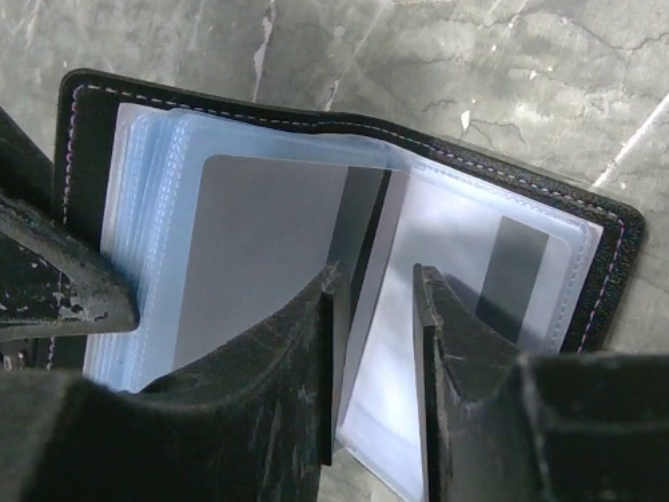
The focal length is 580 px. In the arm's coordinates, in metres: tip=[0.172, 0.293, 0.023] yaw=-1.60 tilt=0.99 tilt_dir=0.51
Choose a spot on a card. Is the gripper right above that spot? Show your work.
Card: pixel (259, 235)
Spot straight below the gripper: (421, 270)
Offset right in the image: about -0.024 m
Offset up in the image: about 0.011 m
Image right, in the arm's axes = (cos(yaw), sin(yaw)) = (cos(-1.60), sin(-1.60)) = (-0.029, -1.000)
Image up, in the arm's axes = (-sin(yaw), cos(yaw)) = (1.000, -0.029)
Move = offset right * image right + offset up * image up = -0.024 * (-0.029, -1.000) + 0.011 * (1.000, -0.029) = (0.012, 0.024) m
Goal = tip + move = (0.172, 0.293) + (0.012, 0.024) = (0.184, 0.317) m
Distance to move = sqrt(0.012^2 + 0.024^2) = 0.027 m
Lined up (within 0.02 m)? 0.027 >= 0.02, so no
